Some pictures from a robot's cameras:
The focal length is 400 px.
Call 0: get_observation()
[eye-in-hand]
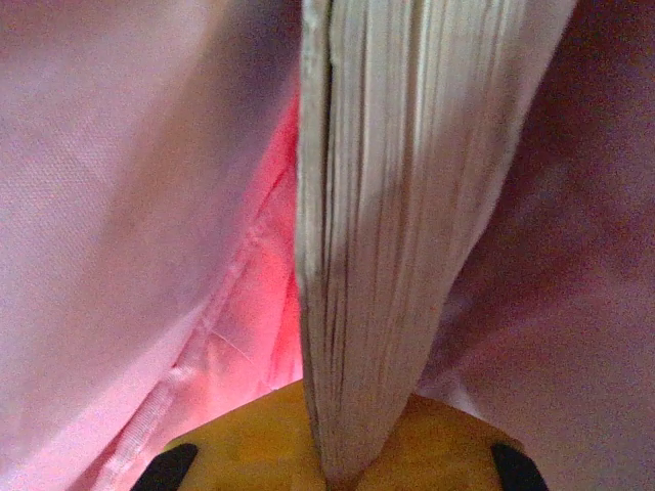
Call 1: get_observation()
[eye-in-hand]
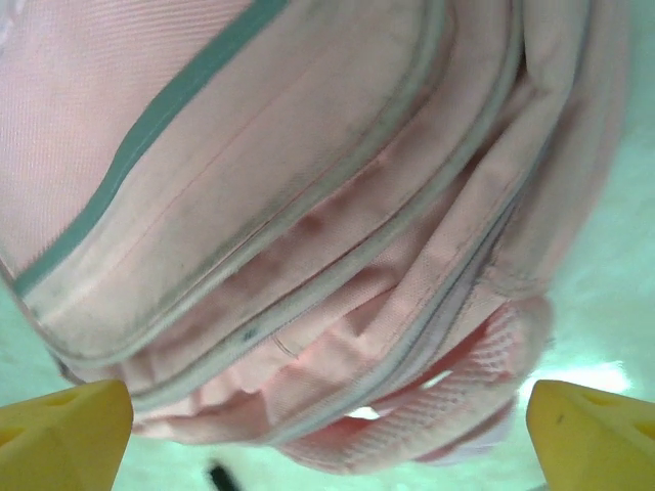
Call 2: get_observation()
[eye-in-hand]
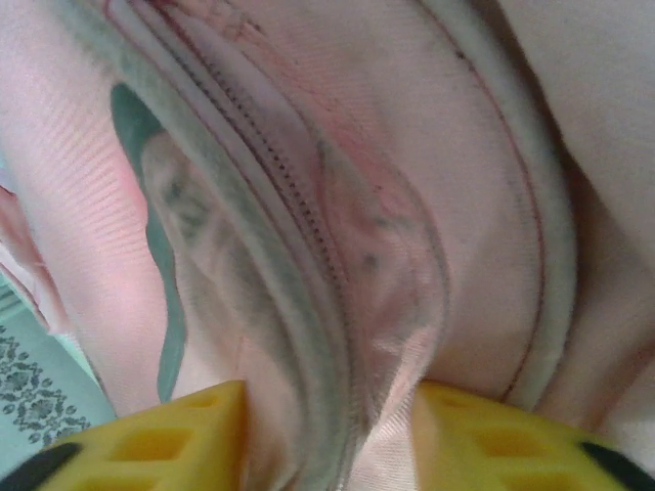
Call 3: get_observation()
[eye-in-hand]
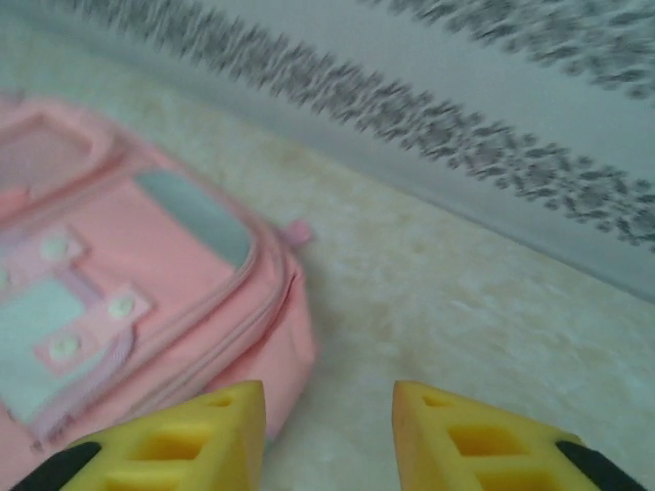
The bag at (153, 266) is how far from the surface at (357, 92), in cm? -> 32.3 centimeters
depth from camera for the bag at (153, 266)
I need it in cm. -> 25.2 centimeters
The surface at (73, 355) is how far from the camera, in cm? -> 20.5 centimeters
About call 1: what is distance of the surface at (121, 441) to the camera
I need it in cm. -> 9.0 centimeters
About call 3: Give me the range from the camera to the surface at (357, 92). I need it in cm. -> 46.7 centimeters
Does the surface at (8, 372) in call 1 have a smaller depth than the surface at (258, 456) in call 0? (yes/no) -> no
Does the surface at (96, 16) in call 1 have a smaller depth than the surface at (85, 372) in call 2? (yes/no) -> yes
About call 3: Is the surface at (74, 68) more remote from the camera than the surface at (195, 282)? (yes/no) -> yes
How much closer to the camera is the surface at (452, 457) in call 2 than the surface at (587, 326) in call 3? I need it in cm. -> 32.7 centimeters
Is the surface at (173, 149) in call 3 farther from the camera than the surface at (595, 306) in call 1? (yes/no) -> yes
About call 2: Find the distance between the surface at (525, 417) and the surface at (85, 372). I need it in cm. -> 77.4 centimeters
